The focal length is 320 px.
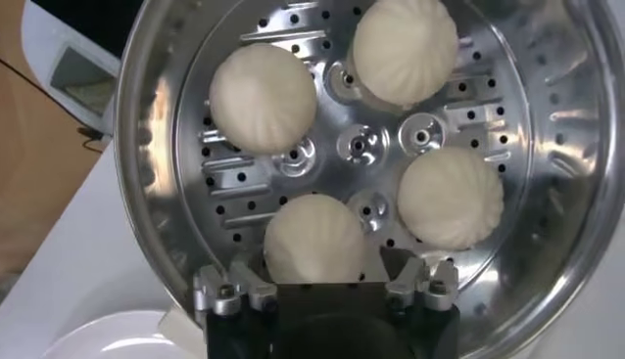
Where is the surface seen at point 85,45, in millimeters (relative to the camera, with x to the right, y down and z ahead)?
(-616, -364, 878)

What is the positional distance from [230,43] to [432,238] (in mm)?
208

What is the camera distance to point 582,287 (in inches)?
7.33

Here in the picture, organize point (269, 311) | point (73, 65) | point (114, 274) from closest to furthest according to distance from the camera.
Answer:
point (269, 311) < point (114, 274) < point (73, 65)

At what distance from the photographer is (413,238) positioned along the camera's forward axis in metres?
0.270

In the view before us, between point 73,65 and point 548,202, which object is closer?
point 548,202

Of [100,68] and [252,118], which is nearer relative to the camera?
[252,118]

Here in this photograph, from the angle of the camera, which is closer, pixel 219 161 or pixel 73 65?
pixel 219 161

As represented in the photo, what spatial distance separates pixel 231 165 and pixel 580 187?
241 mm

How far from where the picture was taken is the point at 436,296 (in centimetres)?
14.9

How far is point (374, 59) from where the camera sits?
8.59 inches

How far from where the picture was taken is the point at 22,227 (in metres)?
1.148

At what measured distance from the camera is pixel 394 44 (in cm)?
21.0

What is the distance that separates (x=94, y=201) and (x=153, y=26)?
0.973 feet

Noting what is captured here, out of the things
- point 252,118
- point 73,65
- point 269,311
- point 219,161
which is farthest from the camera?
point 73,65

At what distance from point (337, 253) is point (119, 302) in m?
0.322

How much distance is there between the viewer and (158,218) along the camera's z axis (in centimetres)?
19.1

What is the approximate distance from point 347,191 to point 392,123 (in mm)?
64

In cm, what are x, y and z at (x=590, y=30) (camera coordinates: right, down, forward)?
(16.5, -8.8, 19.1)

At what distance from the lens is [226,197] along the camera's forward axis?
251mm

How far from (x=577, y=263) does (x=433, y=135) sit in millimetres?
124

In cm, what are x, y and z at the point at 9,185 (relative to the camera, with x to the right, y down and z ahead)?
(-108.0, 2.1, 114.6)

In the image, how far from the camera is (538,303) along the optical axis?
19.4cm
